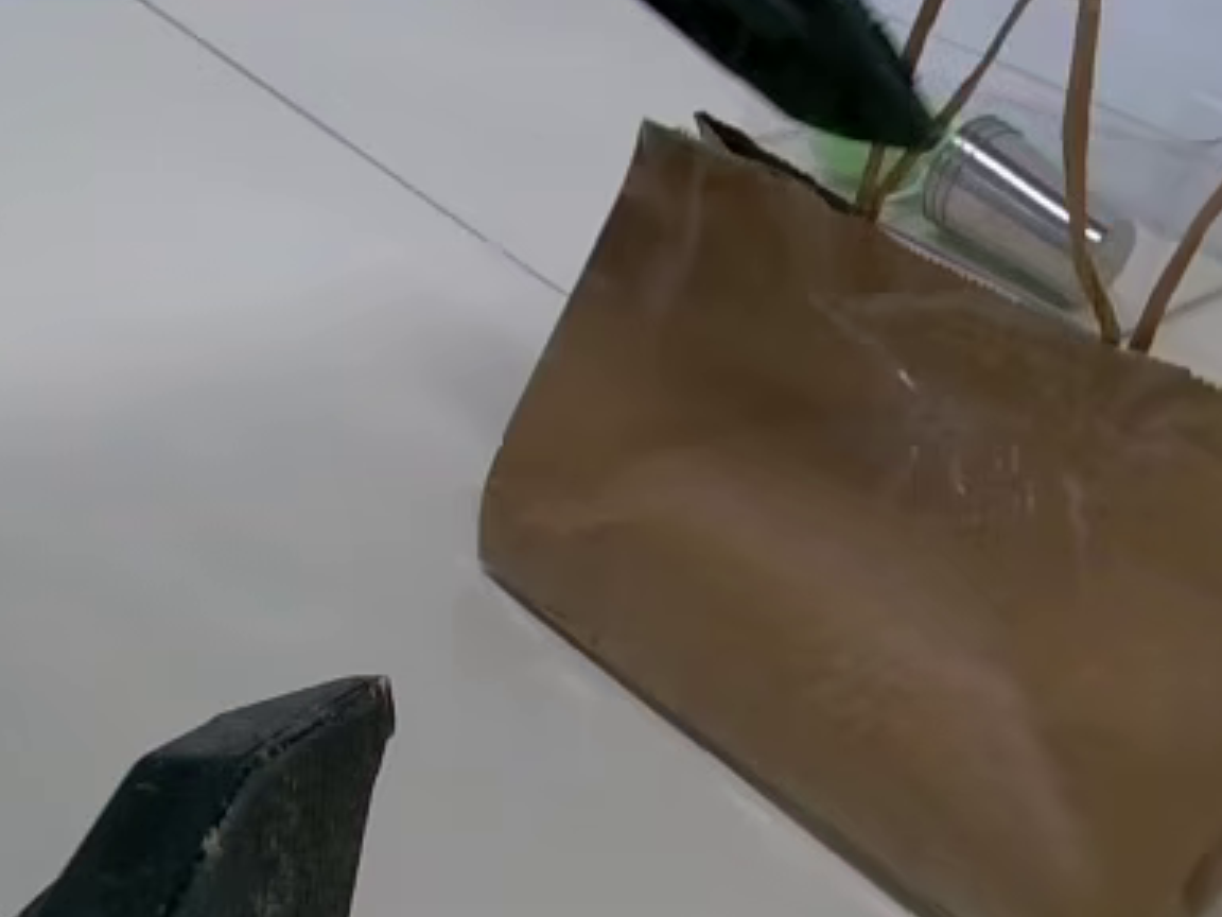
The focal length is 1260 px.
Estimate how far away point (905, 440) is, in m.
0.271
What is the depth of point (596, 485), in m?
0.312
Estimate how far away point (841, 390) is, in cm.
27.8
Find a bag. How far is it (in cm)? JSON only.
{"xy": [943, 558], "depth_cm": 26.8}
